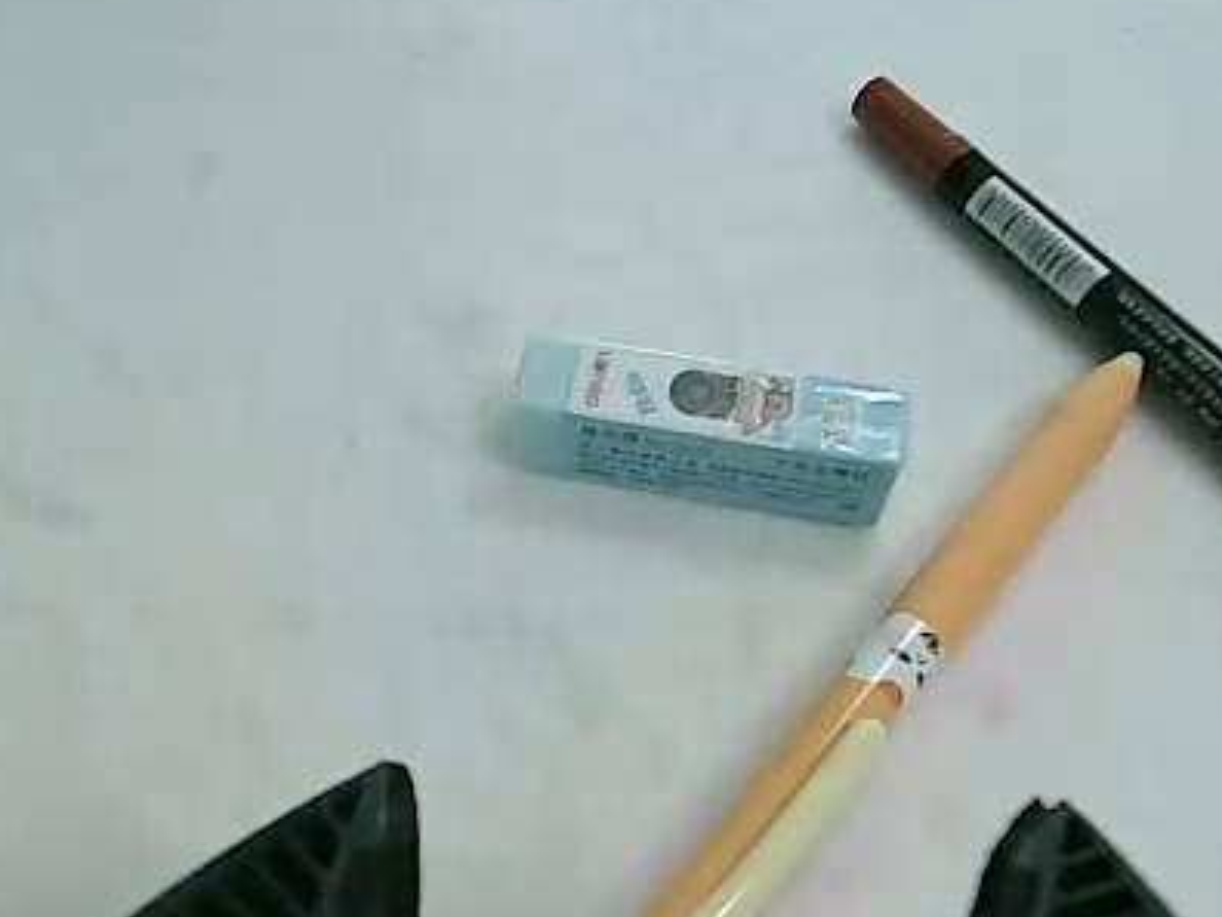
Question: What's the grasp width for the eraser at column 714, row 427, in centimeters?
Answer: 2.0 cm

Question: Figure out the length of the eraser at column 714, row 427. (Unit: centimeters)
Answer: 5.5 cm

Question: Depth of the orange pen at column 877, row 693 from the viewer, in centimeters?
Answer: 18.1 cm

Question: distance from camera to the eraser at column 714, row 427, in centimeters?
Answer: 19.4 cm

